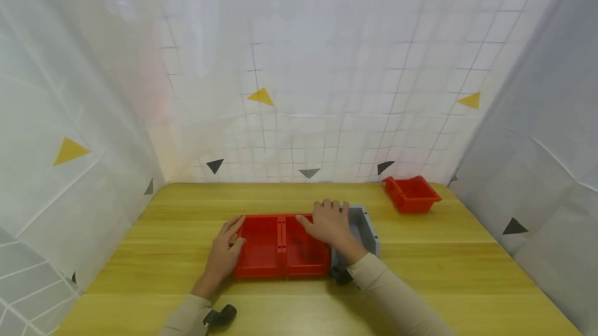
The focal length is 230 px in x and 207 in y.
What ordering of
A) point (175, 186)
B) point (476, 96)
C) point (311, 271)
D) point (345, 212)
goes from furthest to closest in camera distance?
1. point (175, 186)
2. point (476, 96)
3. point (345, 212)
4. point (311, 271)

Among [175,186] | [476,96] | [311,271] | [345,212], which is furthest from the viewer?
[175,186]

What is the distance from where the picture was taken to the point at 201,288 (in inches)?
17.53

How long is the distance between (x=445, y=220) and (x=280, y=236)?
497mm

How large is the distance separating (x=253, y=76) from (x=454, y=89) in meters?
0.536

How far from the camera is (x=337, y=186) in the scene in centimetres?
82.7

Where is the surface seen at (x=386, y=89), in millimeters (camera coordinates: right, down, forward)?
(234, -231, 619)

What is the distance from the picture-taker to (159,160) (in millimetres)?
720

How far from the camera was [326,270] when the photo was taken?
50.9 cm

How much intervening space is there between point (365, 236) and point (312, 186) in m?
0.284

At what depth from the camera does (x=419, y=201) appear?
678 mm

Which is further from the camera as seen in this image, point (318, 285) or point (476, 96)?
point (476, 96)

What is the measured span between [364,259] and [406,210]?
332 mm

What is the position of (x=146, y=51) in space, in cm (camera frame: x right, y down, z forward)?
(-33.0, -27.8, 48.1)

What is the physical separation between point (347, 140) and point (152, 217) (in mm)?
656

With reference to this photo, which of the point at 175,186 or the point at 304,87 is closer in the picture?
the point at 304,87

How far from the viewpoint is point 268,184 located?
83.7 centimetres

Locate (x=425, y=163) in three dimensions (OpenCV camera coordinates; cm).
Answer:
(42.9, -1.7, 79.4)

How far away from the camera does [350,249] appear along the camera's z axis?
45.2 centimetres

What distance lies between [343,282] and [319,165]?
418 mm

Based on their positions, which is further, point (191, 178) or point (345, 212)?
point (191, 178)

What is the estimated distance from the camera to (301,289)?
0.511 m

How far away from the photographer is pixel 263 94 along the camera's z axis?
626mm
